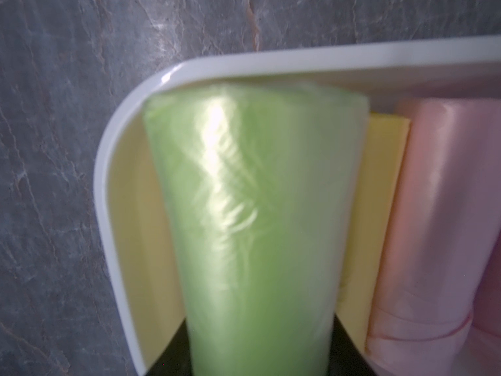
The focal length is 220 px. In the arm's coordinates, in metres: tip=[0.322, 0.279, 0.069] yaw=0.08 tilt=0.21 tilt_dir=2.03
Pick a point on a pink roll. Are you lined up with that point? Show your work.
Pink roll: pixel (471, 139)
Spot straight below the gripper: (264, 231)
Gap right in the picture ≈ 0.075 m
Gap up in the picture ≈ 0.064 m
Picture right, in the arm's axes = (cos(yaw), sin(yaw)) = (cos(0.08), sin(0.08)) = (0.997, 0.080)
Picture up, in the arm's axes = (-sin(yaw), cos(yaw)) = (-0.080, 0.997)
Move = gap right × picture right + gap up × picture up = 0.075 × (0.997, 0.080) + 0.064 × (-0.080, 0.997) = (0.070, 0.070) m
New position = tip + move = (0.322, 0.279) + (0.070, 0.070) = (0.392, 0.349) m
Distance to move = √(0.070² + 0.070²) = 0.099 m
Lined up (within 0.02 m)? 0.099 ≥ 0.02, so no
